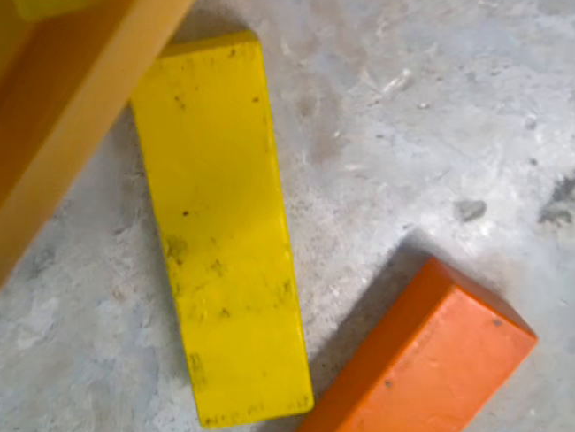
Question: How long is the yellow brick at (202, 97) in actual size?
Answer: About 3.5 in.

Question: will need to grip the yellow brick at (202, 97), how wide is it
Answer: About 1.1 in.

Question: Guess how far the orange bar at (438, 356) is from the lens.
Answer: About 5.8 in.

